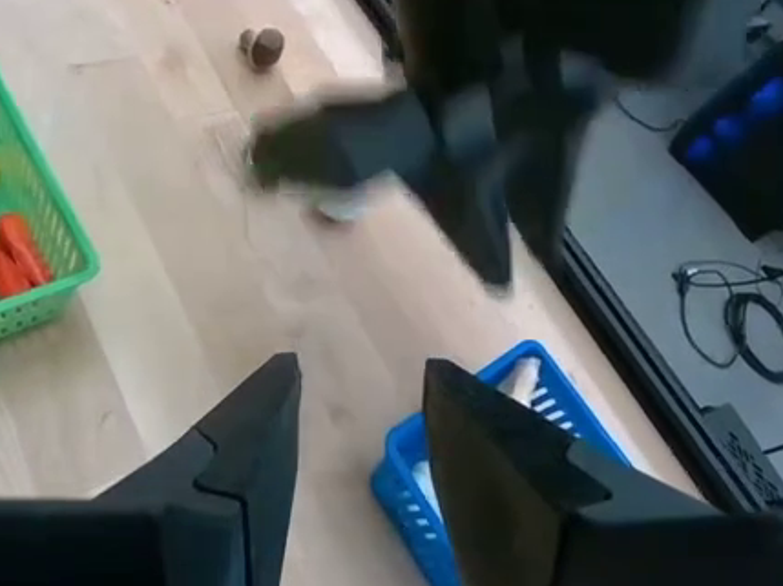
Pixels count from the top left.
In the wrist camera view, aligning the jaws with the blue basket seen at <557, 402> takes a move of 12 cm right and 11 cm down.
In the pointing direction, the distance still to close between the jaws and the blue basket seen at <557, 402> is 17 cm.
